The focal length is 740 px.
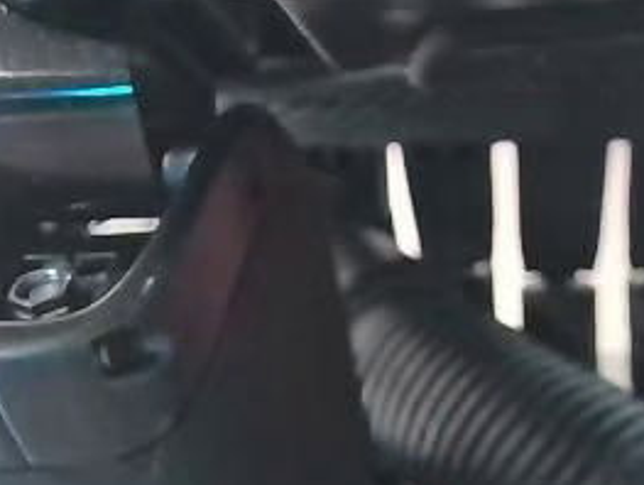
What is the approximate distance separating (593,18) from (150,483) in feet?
0.17

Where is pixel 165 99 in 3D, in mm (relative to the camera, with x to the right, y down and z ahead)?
(-12, -11, 69)

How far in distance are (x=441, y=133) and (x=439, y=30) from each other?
0.02 m

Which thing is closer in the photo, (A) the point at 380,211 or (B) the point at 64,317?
(B) the point at 64,317

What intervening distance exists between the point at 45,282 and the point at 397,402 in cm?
4.8

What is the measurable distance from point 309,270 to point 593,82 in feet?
0.11

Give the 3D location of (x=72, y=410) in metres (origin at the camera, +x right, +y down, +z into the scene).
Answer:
(-0.019, 0.013, 0.061)

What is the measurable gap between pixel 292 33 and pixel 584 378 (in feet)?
0.17

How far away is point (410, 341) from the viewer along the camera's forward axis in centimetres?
10.1

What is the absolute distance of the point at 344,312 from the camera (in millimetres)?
83

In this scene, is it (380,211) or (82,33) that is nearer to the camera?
(82,33)

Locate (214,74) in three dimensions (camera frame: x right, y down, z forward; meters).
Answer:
(-0.009, -0.015, 0.074)

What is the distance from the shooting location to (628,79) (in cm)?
6.9

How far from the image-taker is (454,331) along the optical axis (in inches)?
3.96

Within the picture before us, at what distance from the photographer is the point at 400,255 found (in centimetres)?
11.0

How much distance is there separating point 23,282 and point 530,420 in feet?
0.18

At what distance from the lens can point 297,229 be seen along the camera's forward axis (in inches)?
2.99

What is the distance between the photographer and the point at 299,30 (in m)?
0.07

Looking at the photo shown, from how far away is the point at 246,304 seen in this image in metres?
0.07

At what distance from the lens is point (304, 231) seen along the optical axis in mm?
77
